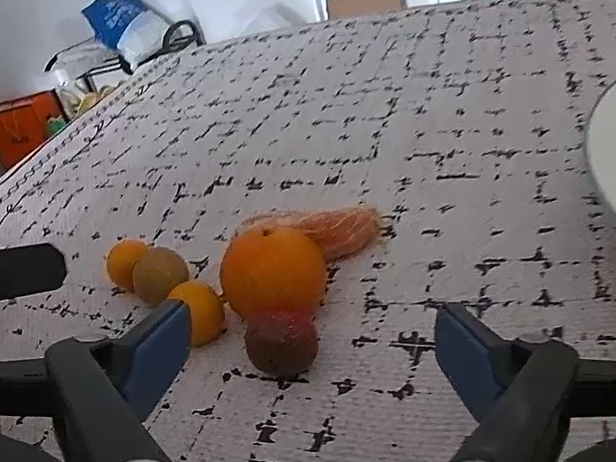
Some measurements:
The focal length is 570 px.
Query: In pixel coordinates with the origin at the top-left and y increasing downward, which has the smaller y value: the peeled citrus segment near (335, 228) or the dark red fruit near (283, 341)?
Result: the peeled citrus segment
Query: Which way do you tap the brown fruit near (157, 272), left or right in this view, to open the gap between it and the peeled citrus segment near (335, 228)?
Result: left
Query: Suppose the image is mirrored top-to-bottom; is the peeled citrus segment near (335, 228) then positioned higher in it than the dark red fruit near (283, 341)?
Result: no
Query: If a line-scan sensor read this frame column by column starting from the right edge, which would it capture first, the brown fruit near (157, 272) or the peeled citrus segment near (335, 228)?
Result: the peeled citrus segment
